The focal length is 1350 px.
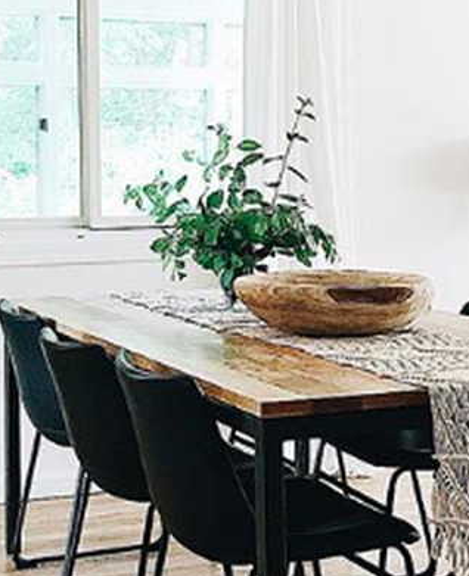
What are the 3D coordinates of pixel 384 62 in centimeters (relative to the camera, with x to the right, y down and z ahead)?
(60, -91, 539)

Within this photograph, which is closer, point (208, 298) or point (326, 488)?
point (326, 488)

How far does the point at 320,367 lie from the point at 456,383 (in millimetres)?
346

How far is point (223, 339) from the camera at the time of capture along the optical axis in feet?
10.5

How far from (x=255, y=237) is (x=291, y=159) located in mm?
1771

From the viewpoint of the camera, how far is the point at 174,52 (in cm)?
512

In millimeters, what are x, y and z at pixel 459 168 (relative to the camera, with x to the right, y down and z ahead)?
(923, -493, 5567)

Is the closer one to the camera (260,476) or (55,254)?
(260,476)

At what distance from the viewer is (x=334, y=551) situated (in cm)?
271

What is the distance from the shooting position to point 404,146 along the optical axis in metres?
5.46

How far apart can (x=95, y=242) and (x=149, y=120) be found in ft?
1.74

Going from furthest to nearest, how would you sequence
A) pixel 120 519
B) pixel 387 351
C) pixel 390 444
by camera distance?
pixel 120 519 → pixel 390 444 → pixel 387 351

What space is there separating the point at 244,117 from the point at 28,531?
67.9 inches

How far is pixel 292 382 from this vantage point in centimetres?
258

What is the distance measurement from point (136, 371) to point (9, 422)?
1.61 m

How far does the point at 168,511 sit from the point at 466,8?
135 inches

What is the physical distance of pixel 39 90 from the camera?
491 centimetres

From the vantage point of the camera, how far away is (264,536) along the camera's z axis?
2438 mm

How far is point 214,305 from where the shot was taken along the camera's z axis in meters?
3.82

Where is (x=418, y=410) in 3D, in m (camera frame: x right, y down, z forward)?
(0.34, 0.22, 2.54)

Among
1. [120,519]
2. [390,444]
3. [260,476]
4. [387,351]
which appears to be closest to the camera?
[260,476]

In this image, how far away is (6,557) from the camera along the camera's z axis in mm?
4152

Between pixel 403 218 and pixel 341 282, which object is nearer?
pixel 341 282
